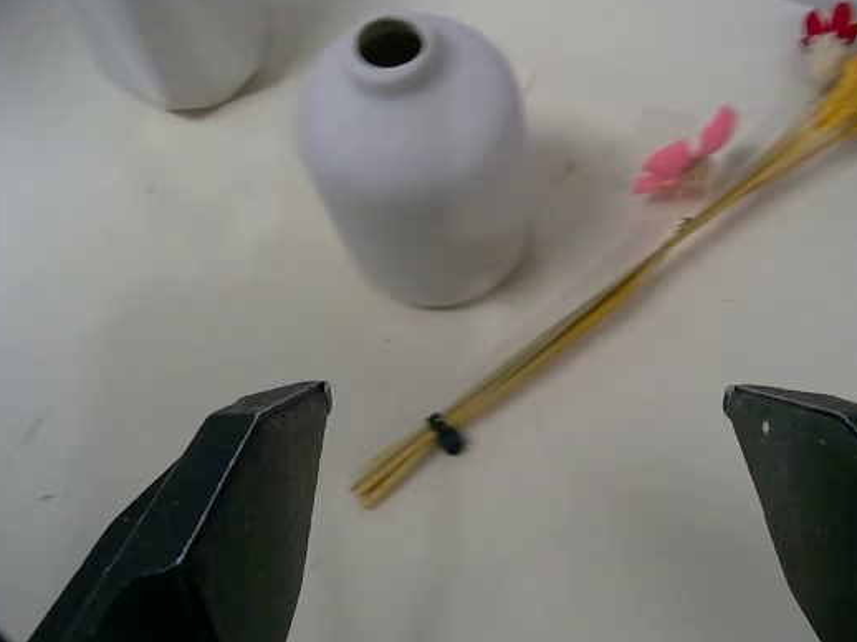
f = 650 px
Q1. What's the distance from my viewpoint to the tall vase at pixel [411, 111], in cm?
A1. 18 cm

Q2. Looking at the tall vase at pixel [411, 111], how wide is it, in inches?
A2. 3 in

